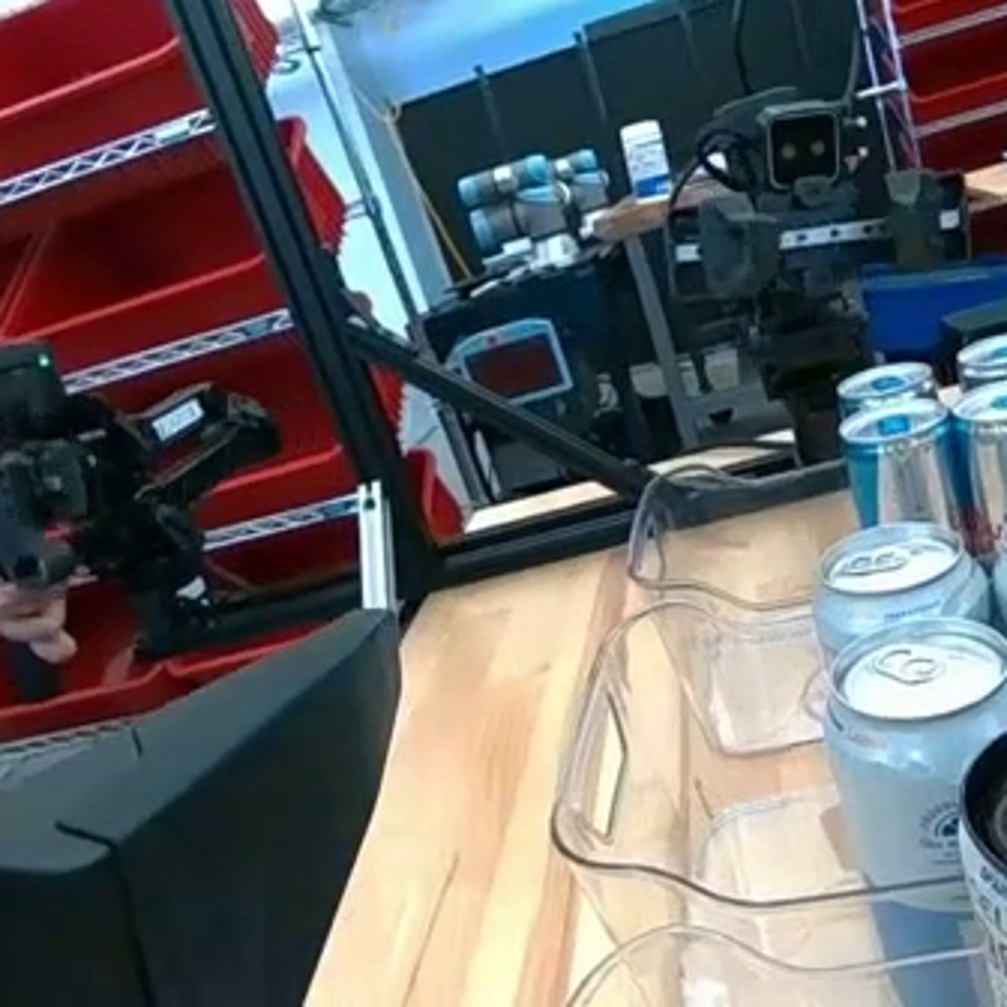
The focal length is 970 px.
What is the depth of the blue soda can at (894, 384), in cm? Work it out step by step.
True size: about 5.0 cm
Edges: (840, 396), (934, 377)
Size in pixels = sqrt((934 - 840)^2 + (396 - 377)^2) = 96 px
Depth = focal length * true size / size in pixels = 970 * 5.0 / 96 = 50.5 cm
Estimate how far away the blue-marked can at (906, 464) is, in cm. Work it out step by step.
True size: about 4.4 cm
Edges: (850, 470), (945, 461)
Size in pixels = sqrt((945 - 850)^2 + (470 - 461)^2) = 95 px
Depth = focal length * true size / size in pixels = 970 * 4.4 / 95 = 44.9 cm
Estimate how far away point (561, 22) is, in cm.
398.3
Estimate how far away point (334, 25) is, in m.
4.21
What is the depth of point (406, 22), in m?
4.13
